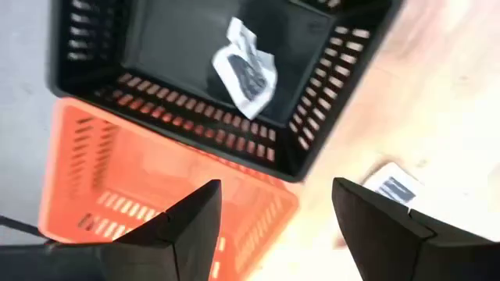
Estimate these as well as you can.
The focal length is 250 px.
Would the orange bin at <123, 172> remain out ahead of the end effector after it moves 13 centimetres forward? No
what sideways move puts the gripper in line with the small white packet at <244, 65>? In centimeters, please. 1.6 left
fingertips to the small white packet at <244, 65>, forward component along the approach axis only? In centimeters, please. Leave out the unit. 8.0
Is the black bin at <134, 47> positioned to the left or right of the gripper in this frame? left
Along the gripper's forward direction, how far do the fingertips have left to the black bin at <134, 47>? In centimeters, please. Leave out the unit. 9.1
